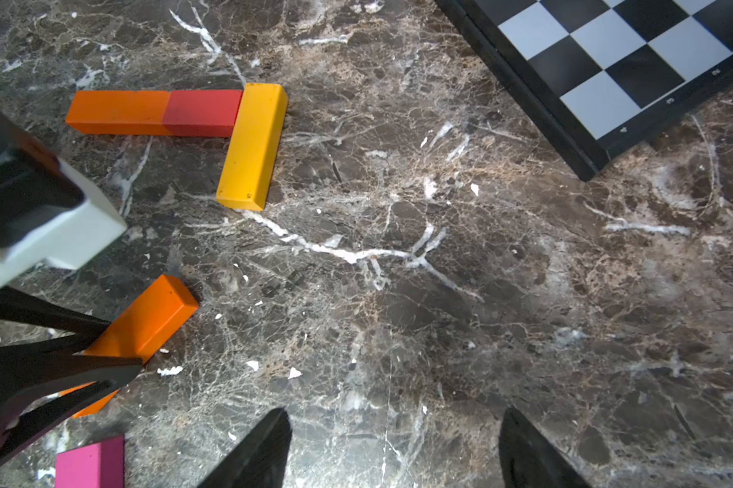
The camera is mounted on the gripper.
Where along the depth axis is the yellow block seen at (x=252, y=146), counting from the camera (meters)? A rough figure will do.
0.20 m
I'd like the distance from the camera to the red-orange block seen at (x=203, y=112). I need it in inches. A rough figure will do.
9 in
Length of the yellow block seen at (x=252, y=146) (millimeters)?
93 mm
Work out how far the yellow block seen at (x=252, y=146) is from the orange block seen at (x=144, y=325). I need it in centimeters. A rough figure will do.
13 cm
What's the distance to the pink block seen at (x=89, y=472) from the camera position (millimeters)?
165 mm
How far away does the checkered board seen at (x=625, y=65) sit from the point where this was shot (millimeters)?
172 mm
